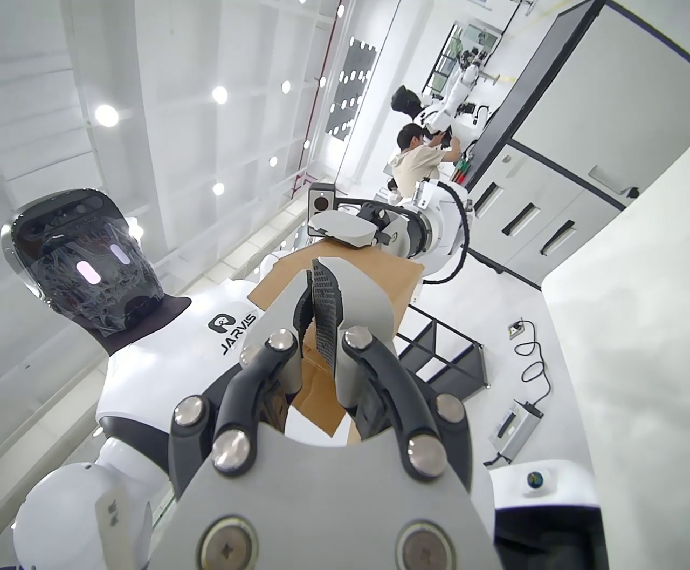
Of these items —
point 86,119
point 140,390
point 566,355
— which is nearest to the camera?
point 140,390

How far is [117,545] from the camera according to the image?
0.24 meters

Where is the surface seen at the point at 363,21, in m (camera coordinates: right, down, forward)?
(0.748, -5.879, 5.583)

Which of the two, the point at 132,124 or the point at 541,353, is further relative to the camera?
the point at 132,124

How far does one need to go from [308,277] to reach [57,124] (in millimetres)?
4928

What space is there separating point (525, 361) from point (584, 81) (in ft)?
4.53

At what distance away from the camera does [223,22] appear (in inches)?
152.12

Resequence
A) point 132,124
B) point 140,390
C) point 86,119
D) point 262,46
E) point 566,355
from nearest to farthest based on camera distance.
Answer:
point 140,390
point 566,355
point 86,119
point 132,124
point 262,46

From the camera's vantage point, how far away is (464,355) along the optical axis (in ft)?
6.48

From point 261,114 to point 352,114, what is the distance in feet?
8.15

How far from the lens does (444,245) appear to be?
0.36 meters

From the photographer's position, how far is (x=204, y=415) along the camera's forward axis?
0.226ft

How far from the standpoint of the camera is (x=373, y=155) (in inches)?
255.72

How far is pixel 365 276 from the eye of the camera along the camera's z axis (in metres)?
0.10

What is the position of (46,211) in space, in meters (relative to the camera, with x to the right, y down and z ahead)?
(-0.383, -0.091, 0.330)

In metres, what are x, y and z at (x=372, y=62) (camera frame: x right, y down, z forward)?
(0.962, -5.082, 5.871)

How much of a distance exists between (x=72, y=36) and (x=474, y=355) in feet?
18.10

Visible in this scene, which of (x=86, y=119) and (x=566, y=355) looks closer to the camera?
(x=566, y=355)

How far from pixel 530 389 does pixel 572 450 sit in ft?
1.26

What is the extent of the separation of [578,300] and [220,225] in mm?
5819

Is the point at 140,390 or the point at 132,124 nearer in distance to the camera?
the point at 140,390

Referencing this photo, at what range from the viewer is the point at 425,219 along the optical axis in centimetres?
30.6

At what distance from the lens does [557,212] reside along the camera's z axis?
30.51 inches
